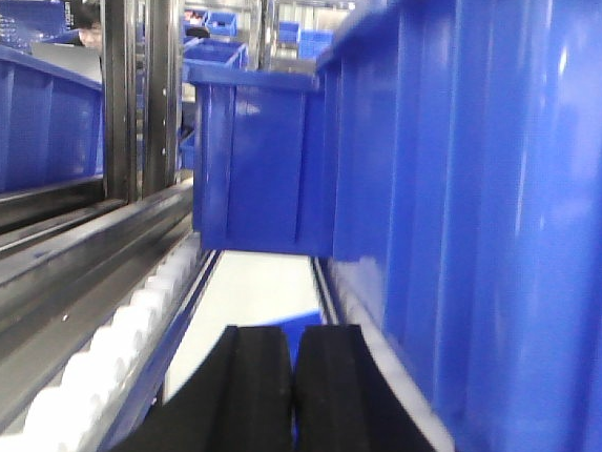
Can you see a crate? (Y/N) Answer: Y
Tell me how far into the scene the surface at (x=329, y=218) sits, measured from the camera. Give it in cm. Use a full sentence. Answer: Seen from the camera, the surface at (x=329, y=218) lies at a depth of 48.8 centimetres.
